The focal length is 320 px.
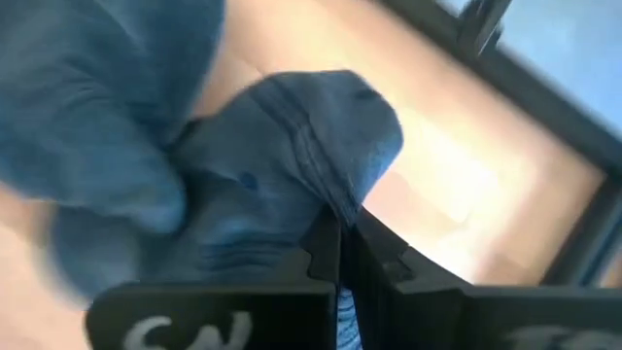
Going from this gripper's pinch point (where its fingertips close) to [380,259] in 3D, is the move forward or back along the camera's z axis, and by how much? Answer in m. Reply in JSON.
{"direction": "back", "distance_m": 0.041}

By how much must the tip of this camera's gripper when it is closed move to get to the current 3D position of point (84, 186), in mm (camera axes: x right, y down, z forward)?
(-121, -14, 44)

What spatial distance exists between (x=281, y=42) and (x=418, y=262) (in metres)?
0.22

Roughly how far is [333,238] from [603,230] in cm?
28.3

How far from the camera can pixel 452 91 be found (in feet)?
0.84

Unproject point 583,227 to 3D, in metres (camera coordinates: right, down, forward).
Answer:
(0.220, 0.042, 0.252)

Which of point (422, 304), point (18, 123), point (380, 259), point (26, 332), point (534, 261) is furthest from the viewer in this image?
point (534, 261)

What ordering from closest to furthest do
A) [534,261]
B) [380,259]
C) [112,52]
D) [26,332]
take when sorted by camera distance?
[380,259], [112,52], [26,332], [534,261]

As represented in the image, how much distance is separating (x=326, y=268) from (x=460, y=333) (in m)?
0.03

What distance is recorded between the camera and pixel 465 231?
0.803 feet

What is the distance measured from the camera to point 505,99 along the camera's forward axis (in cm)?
25.9

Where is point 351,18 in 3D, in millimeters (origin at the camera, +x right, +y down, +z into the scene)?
(33, -127, 254)

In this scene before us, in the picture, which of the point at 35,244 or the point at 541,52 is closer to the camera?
the point at 35,244

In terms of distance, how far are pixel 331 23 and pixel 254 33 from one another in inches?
2.46

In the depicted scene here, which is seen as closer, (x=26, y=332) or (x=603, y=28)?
(x=26, y=332)

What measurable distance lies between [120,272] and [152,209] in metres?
0.05

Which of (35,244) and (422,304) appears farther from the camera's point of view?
(35,244)

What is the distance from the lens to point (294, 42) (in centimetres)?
24.8

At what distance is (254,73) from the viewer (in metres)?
0.24

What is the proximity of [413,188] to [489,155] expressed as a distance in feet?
0.23

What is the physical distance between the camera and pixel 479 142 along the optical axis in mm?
254

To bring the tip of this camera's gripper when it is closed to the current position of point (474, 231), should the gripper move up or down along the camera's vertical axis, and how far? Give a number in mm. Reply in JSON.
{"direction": "down", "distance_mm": 25}

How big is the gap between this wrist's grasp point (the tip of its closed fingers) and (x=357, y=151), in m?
0.03

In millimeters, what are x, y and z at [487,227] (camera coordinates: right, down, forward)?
(139, 40, 247)

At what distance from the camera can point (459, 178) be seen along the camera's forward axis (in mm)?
249

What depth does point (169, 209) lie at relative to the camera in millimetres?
153

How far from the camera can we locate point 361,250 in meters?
0.08
